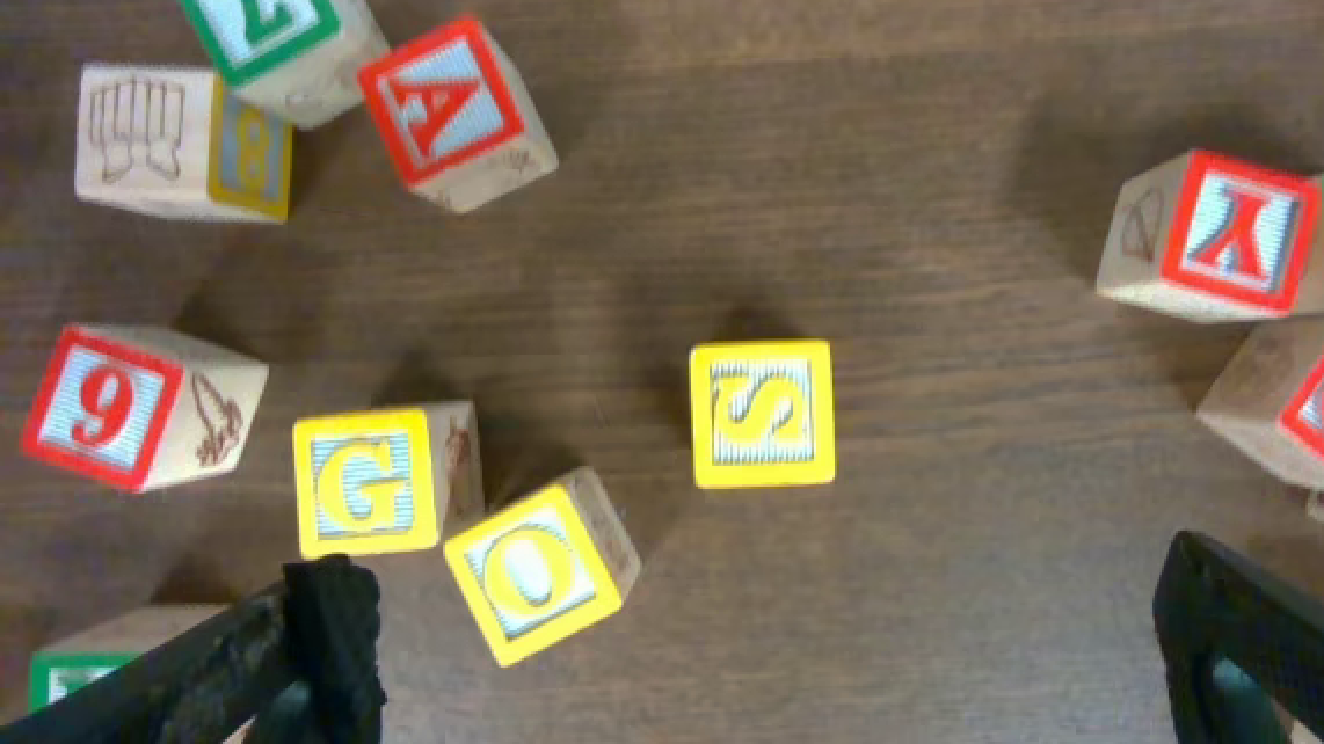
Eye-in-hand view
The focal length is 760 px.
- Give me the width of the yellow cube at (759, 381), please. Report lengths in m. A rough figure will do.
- The real-world width of the yellow cube at (759, 381) is close to 0.03 meters.
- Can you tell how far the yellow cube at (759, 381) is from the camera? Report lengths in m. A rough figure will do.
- From where the picture was taken, the yellow cube at (759, 381) is about 0.17 meters away.
